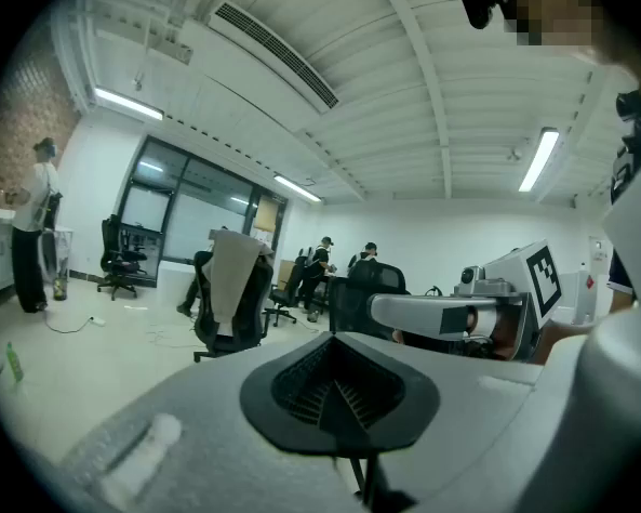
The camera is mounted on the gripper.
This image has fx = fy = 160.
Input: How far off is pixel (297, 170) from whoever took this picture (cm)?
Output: 317.6 centimetres.
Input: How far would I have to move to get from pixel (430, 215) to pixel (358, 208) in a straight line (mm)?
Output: 1529 millimetres.
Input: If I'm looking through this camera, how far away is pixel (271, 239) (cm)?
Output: 379.7 centimetres.
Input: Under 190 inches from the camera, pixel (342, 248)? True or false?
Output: True.
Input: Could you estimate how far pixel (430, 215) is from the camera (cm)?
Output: 262.4 centimetres.
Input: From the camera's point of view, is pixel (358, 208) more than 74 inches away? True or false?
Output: True.
